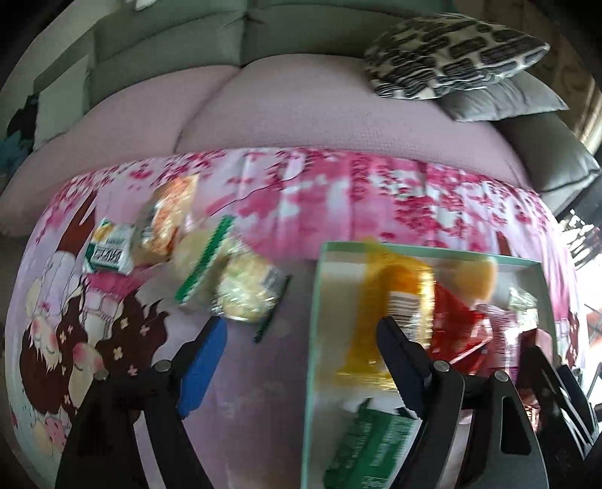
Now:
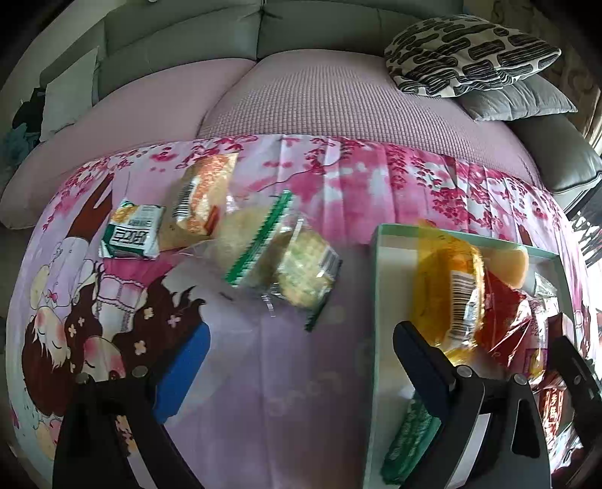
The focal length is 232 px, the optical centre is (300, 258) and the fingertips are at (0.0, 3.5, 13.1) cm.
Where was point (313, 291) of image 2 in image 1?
[256, 308]
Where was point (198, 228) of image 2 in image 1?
[159, 249]
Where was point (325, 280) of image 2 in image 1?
[268, 297]
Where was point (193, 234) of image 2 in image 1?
[156, 255]
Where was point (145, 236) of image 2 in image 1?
[119, 254]
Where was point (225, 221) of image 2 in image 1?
[180, 243]
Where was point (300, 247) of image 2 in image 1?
[238, 268]
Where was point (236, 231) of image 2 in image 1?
[186, 254]
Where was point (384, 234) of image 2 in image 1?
[330, 251]
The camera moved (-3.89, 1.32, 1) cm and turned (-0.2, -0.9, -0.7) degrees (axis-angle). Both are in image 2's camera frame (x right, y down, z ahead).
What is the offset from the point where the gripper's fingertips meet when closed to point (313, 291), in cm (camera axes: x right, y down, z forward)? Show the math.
Same point in image 1: (256, 308)
Lens distortion: small
With the camera's turn undone = (256, 308) rotated by (0.2, 0.9, 0.7) degrees = (259, 306)
Disparity in x = 259 - 313 = -54 px
Pixels from centre = 259 - 300 = -41 px
Depth = (focal length * move right - pixels from centre * move ahead) / disparity = (232 * (-3.89) - (-41) * 1) / (-54) = (-902.48 - (-41)) / (-54) = -861.48 / (-54) = 16.0 cm
Right of the camera = (x - centre x) * depth / focal length = (313 - 300) * 16.0 / 232 = 0.9 cm
Down from the camera = (y - centre y) * depth / focal length = (291 - 258) * 16.0 / 232 = 2.3 cm
Offset = (right, down, depth) - fingertips = (0.9, 2.3, 16.0) - (0.0, 3.5, 13.1) = (0.9, -1.2, 2.9) cm
If I closed now, would that point be between the fingertips? no
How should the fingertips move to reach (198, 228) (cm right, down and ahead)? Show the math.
Same point in image 1: (159, 249)
Lens distortion: too large to triangulate
Depth: about 16.3 cm
Right of the camera: about -7.8 cm
Down from the camera: about -2.3 cm
Offset = (right, down, depth) - fingertips = (-7.8, -2.3, 16.3) - (0.0, 3.5, 13.1) = (-7.8, -5.8, 3.2) cm
If I closed now, would that point be between the fingertips? no
